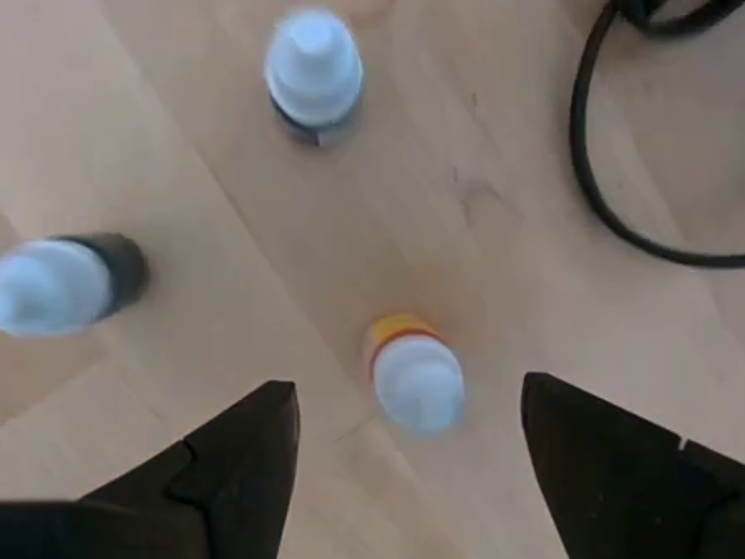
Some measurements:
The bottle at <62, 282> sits 6.8cm from the gripper's fingertips.
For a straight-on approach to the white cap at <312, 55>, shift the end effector 1.8cm left and 6.2cm up.
